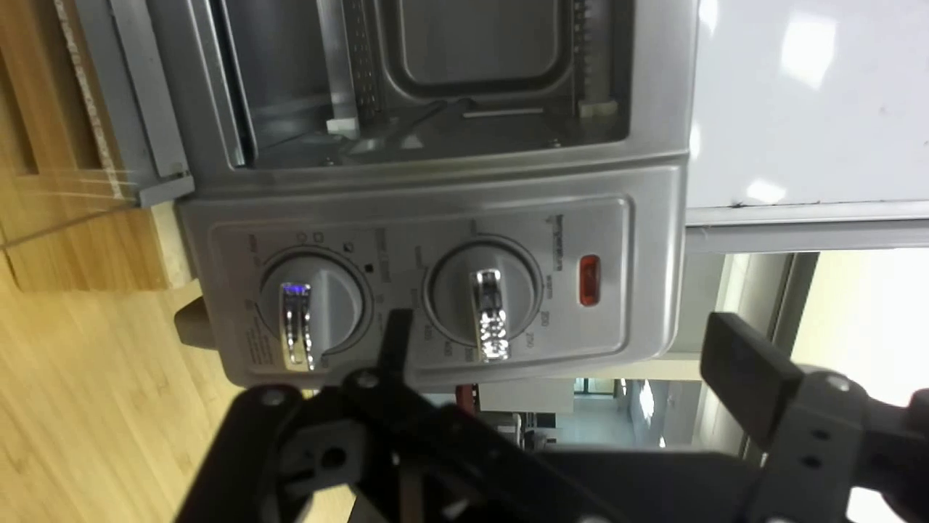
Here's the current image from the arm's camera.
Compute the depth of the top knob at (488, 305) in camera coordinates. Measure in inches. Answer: 6.6 inches
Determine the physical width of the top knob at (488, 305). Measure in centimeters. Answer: 3.8 centimeters
